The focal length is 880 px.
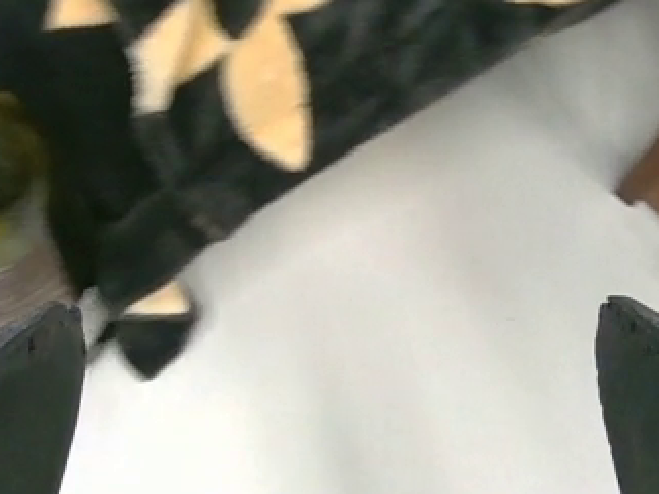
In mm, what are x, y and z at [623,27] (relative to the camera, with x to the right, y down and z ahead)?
(205, -153, 600)

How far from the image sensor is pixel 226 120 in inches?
15.30

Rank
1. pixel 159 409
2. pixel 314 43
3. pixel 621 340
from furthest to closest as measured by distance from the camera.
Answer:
pixel 159 409
pixel 314 43
pixel 621 340

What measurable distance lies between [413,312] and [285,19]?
0.204m

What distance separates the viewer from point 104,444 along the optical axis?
0.468 metres

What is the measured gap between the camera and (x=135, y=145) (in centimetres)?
38.1

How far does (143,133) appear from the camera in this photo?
37.3 centimetres

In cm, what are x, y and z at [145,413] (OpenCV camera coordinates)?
(-9.8, 8.9, 47.6)

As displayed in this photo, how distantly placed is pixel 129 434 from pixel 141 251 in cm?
11.5

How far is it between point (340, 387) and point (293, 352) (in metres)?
0.032

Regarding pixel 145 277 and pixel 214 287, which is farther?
pixel 214 287

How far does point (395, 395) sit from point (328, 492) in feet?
0.210

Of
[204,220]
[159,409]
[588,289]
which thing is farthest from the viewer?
[588,289]

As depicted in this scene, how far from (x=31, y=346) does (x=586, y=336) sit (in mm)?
430

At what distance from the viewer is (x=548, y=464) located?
47.9 centimetres

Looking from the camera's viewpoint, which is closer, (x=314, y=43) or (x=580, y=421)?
(x=314, y=43)

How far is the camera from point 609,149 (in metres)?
0.560

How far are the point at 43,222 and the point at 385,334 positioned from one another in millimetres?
228

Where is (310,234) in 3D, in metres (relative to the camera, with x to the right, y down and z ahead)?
(-0.011, -0.008, 0.524)

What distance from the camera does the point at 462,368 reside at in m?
0.497

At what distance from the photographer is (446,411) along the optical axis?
0.487m

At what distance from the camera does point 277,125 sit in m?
0.399

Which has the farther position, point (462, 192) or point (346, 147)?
point (462, 192)
